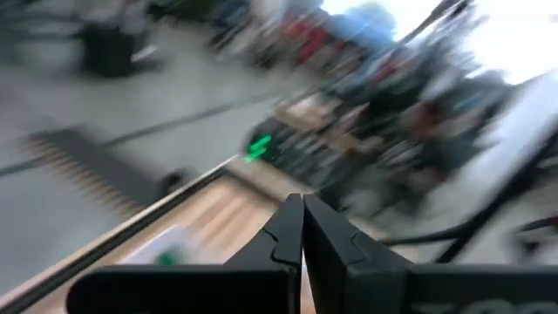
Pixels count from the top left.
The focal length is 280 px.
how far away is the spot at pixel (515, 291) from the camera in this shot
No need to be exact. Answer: 4cm
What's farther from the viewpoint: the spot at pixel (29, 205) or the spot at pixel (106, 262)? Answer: The spot at pixel (29, 205)
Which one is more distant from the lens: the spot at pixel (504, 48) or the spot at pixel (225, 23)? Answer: The spot at pixel (225, 23)
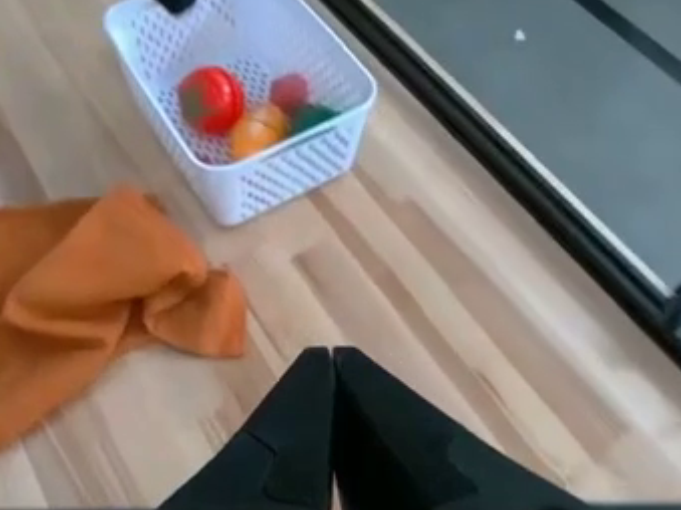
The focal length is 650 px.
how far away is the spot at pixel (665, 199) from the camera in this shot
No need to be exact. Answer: 166cm
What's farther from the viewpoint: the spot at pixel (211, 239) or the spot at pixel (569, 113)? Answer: The spot at pixel (569, 113)
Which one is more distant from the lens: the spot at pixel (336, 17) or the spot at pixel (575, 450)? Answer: The spot at pixel (336, 17)
